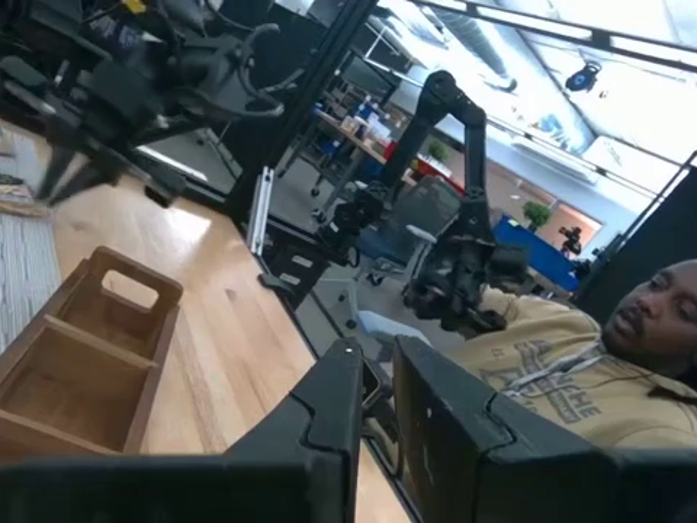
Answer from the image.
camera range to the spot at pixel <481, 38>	4.36 metres.
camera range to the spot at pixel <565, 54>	4.23 metres.
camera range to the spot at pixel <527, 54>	4.33 metres.
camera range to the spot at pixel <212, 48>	0.43 metres.
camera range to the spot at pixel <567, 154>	4.27 metres.
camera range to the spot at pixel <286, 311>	0.60 metres.
